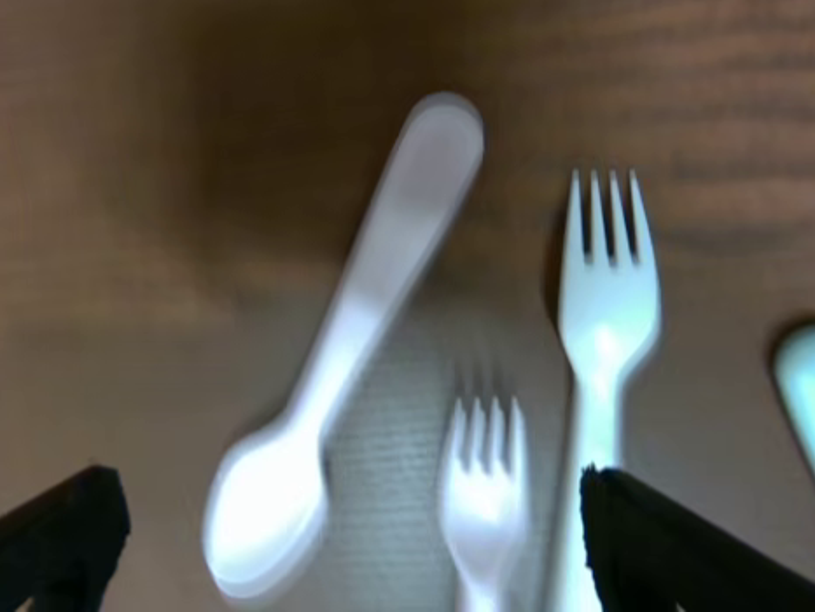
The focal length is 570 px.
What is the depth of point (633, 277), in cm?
15.6
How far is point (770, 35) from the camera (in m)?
0.15
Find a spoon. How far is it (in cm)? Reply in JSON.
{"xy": [266, 504], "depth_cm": 18.0}
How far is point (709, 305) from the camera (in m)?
0.16
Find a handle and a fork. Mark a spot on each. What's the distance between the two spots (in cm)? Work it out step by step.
Handle: at (438, 151), depth ~ 16.2 cm
Fork: at (485, 478), depth ~ 17.2 cm
Offset across the image ~ 9.8 cm
Depth offset = 17.2 - 16.2 = 1.0 cm
Distance = sqrt(offset across the image**2 + depth offset**2) = sqrt(9.8**2 + 1.0**2) = 9.9 cm
